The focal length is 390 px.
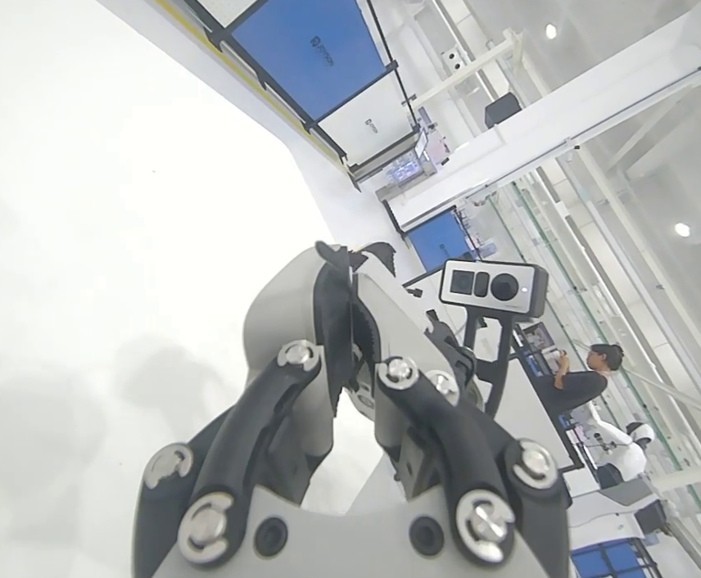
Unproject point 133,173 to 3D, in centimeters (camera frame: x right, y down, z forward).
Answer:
(-18.2, -9.7, 30.5)

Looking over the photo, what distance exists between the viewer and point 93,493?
0.181 m

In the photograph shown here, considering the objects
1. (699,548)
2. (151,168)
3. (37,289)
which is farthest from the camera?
(699,548)

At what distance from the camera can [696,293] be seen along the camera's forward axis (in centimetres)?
437.3

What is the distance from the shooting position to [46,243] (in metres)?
0.215

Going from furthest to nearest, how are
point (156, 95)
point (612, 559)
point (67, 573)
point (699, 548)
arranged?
point (699, 548) → point (612, 559) → point (156, 95) → point (67, 573)

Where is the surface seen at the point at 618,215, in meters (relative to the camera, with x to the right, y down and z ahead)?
(3.439, -0.950, 4.730)

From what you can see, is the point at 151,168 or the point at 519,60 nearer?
the point at 151,168

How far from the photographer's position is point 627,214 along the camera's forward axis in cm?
470.2

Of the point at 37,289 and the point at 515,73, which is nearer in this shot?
the point at 37,289

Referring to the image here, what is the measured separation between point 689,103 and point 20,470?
4.920 metres

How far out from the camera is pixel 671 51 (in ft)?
8.606

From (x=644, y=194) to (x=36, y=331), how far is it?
572.3cm

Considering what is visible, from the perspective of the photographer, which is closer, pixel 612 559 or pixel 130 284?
pixel 130 284

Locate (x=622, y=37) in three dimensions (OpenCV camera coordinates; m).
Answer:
(2.620, -2.432, 3.442)

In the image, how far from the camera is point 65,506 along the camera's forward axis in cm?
16.9

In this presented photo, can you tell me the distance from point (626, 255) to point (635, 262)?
140 mm

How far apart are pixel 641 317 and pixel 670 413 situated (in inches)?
52.06

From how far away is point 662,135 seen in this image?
3776mm

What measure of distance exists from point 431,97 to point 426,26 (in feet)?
3.105

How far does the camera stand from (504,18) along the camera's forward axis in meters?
4.740

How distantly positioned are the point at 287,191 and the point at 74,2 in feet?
1.118

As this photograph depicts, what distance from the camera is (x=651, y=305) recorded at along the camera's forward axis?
15.639 ft
